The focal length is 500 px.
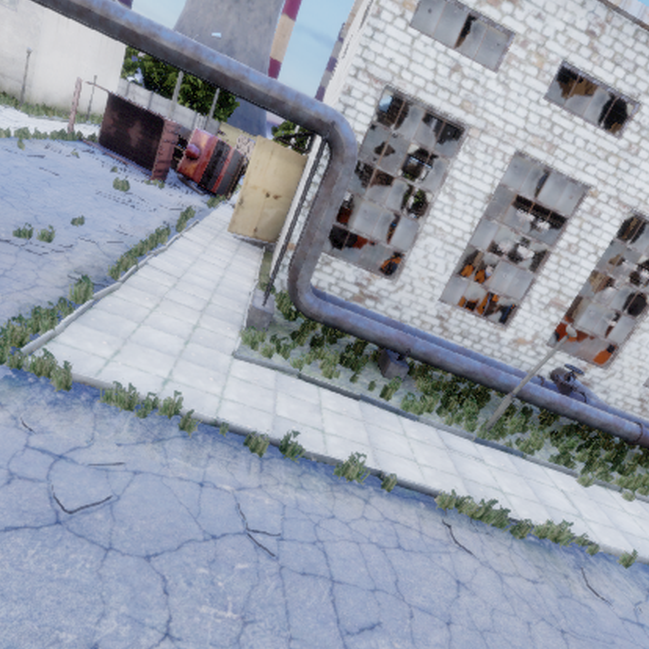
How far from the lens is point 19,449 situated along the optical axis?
580 centimetres

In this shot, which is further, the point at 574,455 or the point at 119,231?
the point at 119,231

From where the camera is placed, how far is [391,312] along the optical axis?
17.7 meters

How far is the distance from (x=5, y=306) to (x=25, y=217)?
20.3 feet

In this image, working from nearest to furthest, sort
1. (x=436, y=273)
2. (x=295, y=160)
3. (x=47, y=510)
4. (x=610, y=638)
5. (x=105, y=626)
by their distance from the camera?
(x=105, y=626)
(x=47, y=510)
(x=610, y=638)
(x=436, y=273)
(x=295, y=160)

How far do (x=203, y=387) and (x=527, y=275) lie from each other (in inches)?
1290

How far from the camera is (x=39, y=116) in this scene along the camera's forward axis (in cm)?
3228

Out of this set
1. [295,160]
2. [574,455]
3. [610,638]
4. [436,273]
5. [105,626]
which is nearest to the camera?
[105,626]

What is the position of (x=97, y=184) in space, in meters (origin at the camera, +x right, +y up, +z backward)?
(-9.40, 5.64, -21.66)

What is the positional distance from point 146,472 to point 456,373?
377 inches

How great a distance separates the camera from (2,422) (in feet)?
20.1

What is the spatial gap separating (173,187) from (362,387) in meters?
21.1

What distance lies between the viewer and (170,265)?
1498 cm

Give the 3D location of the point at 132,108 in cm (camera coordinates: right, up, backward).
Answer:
(-1102, 1206, -3054)

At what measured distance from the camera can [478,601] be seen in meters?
6.48

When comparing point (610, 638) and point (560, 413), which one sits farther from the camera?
point (560, 413)

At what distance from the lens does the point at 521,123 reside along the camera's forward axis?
16.2 m

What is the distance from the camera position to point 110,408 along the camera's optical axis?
7293 mm

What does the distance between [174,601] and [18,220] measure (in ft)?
39.8

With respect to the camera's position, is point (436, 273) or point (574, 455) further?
point (436, 273)

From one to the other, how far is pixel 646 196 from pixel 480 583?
1524cm

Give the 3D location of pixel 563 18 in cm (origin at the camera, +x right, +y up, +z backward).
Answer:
(669, 843, -1544)

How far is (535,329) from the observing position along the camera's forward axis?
18282 mm
